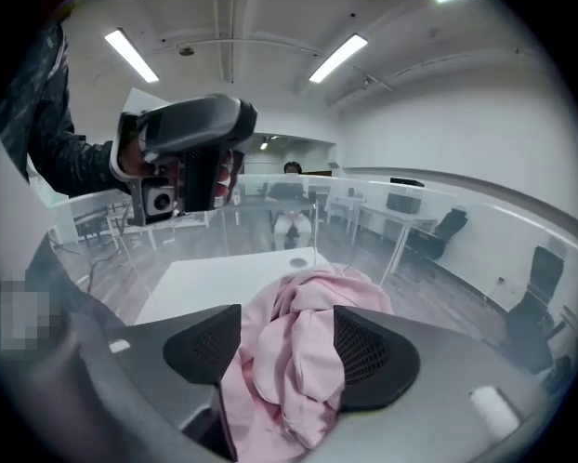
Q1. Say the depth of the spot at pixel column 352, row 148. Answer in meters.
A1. 3.09

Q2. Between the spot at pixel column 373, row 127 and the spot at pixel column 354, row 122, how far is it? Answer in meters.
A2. 0.65

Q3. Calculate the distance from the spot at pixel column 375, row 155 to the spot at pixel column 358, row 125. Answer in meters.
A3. 0.99

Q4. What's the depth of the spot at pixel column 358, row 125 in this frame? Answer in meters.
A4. 2.74

